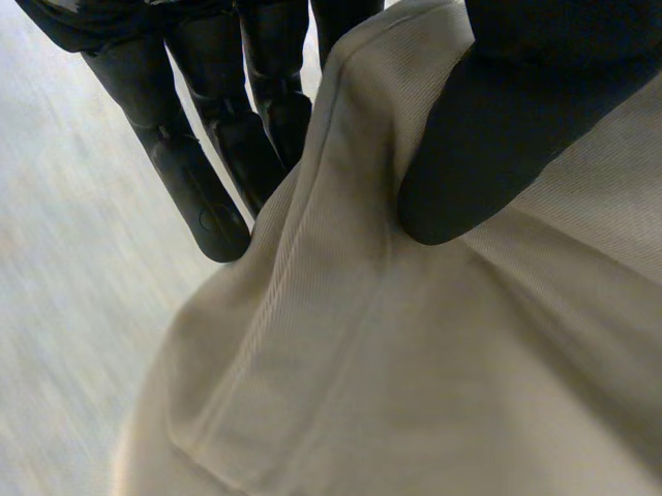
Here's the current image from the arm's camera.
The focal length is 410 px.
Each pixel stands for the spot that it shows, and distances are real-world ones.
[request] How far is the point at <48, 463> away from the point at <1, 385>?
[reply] Roughly 100 mm
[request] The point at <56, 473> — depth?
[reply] Roughly 442 mm
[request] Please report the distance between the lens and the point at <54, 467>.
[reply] Roughly 442 mm
